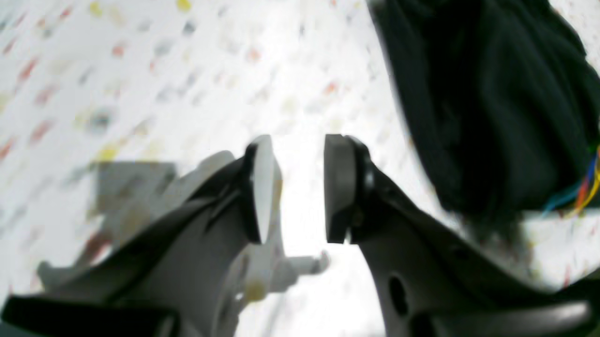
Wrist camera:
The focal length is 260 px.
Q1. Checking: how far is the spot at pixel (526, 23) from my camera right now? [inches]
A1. Roughly 9.9 in from the viewpoint.

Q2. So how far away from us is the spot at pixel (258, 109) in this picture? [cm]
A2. Somewhere near 18.2 cm.

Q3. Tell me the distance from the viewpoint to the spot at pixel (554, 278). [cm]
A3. Its depth is about 20.4 cm.

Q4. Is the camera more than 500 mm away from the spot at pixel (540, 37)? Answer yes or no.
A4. No.

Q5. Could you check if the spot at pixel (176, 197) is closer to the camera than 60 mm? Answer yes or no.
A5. No.

